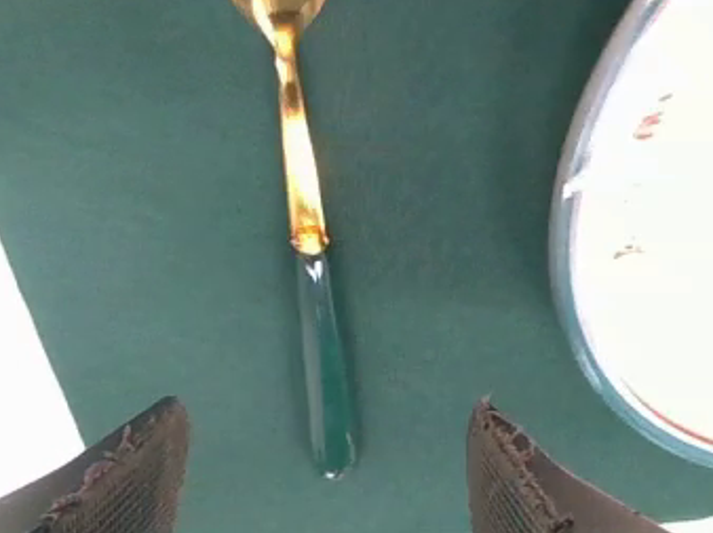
Estimate the real-world distance between the point at [551, 199] and the fork at [281, 57]. Give it in inches. Reply in plain English. 3.0 inches
The point at [7, 386] vs the point at [684, 207]: is the first one farther from the camera? yes
Which has the lower depth value, the point at [239, 475] or the fork at [281, 57]? Reply in plain English. It looks like the fork at [281, 57] is nearer.
